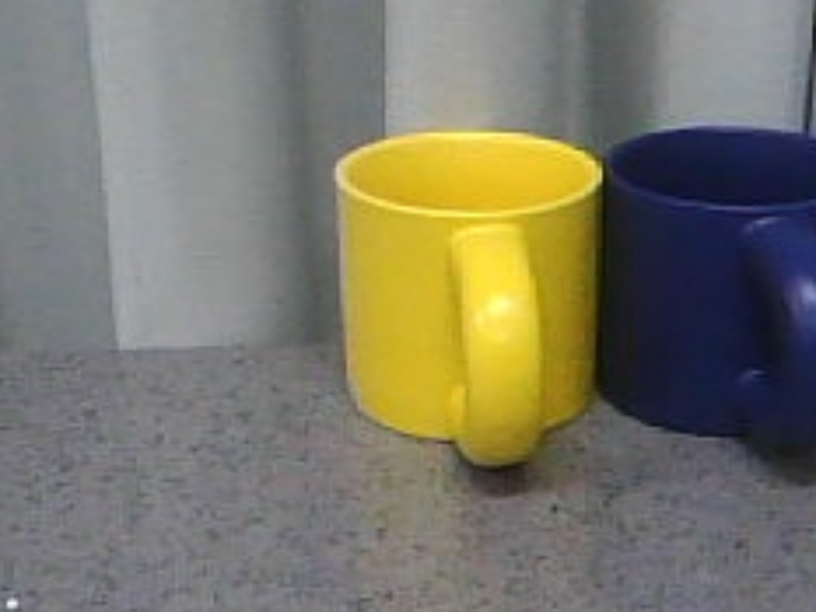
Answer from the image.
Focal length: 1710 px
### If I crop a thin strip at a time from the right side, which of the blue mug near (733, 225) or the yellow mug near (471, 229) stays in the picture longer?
The yellow mug

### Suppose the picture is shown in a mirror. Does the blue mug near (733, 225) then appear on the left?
Yes

